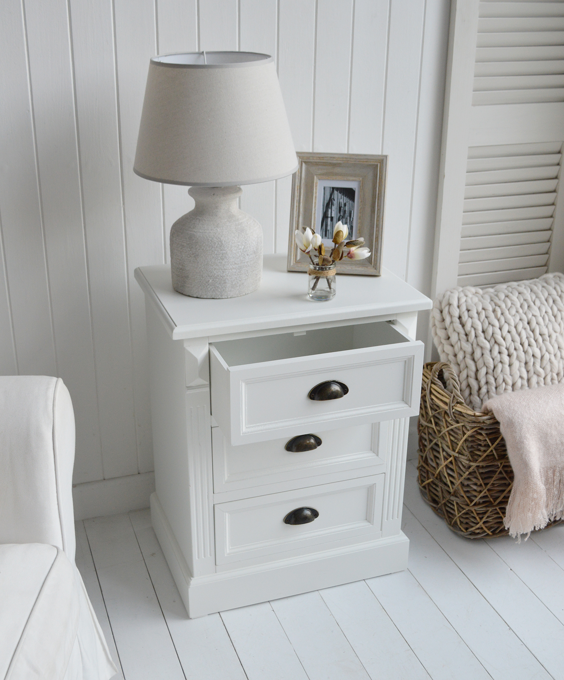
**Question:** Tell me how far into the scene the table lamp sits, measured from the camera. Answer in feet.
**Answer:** That's 5.9 ft.

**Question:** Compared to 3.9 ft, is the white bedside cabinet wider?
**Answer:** no

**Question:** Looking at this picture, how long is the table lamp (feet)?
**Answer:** 1.4 ft.

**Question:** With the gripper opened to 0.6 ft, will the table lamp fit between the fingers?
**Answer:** no

